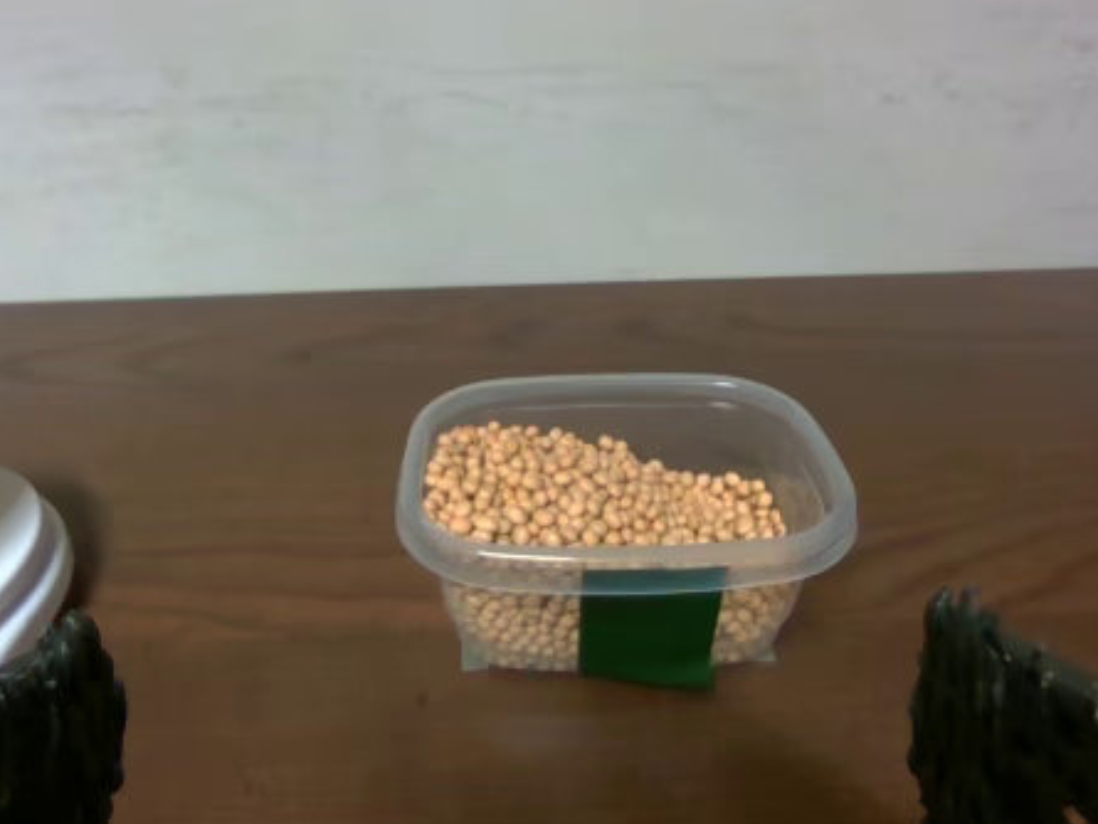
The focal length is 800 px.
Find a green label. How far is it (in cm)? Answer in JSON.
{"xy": [647, 627], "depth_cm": 26.6}
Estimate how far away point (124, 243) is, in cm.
58.5
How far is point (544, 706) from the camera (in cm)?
28.8
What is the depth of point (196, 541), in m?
0.375
